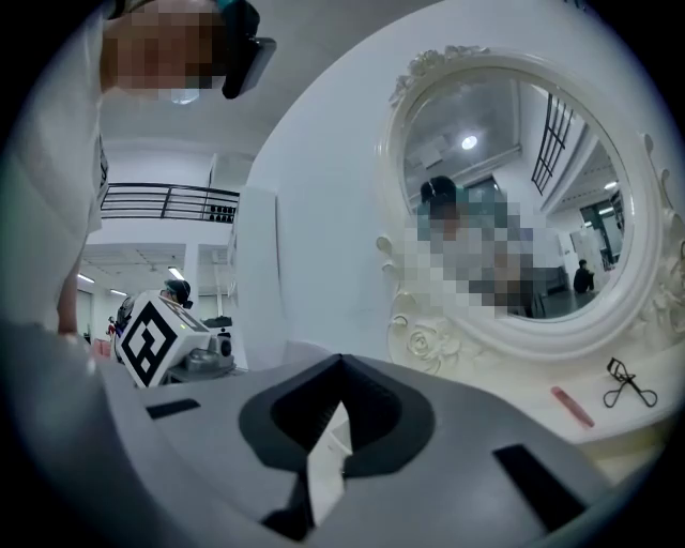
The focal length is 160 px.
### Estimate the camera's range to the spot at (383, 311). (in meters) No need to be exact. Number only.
0.40

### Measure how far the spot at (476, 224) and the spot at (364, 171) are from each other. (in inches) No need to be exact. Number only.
14

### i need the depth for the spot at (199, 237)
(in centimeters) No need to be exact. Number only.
225

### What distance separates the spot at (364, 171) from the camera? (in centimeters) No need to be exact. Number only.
44

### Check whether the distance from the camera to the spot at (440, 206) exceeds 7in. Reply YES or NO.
YES

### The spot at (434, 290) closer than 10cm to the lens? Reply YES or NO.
NO

